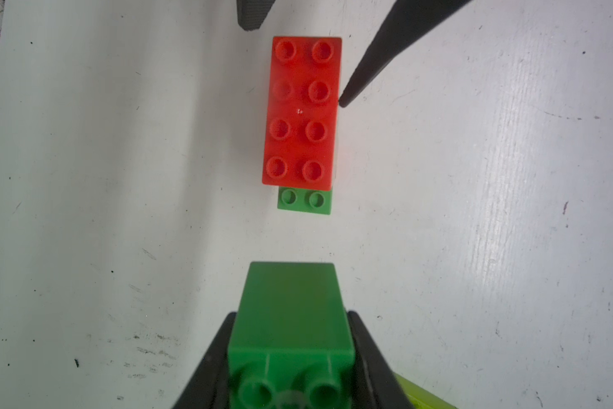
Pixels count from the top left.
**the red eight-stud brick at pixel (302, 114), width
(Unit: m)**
Approx. 0.030 m.

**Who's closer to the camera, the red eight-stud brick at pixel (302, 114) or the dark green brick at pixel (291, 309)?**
The dark green brick.

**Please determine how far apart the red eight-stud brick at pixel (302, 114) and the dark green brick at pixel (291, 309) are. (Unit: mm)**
Approx. 70 mm.

